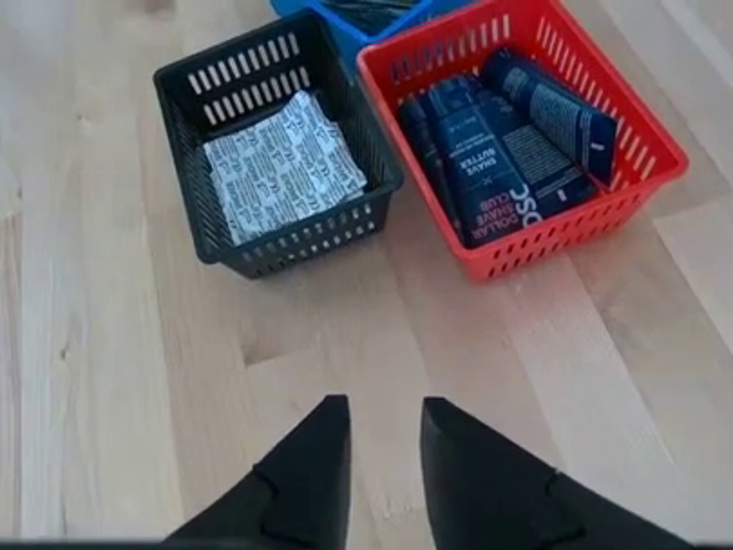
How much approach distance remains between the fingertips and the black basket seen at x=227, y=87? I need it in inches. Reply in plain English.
Looking down the gripper's axis, the fingertips are behind the black basket seen at x=227, y=87 by 12.5 in.
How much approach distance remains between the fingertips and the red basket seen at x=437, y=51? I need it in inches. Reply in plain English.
Looking down the gripper's axis, the fingertips are behind the red basket seen at x=437, y=51 by 11.0 in.
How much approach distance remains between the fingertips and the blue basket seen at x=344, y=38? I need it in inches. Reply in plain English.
Looking down the gripper's axis, the fingertips are behind the blue basket seen at x=344, y=38 by 11.5 in.
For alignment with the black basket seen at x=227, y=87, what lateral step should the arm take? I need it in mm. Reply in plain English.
I need to move sideways to line up with the black basket seen at x=227, y=87, and the move is 82 mm left.
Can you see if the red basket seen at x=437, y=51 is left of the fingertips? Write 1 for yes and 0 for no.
0
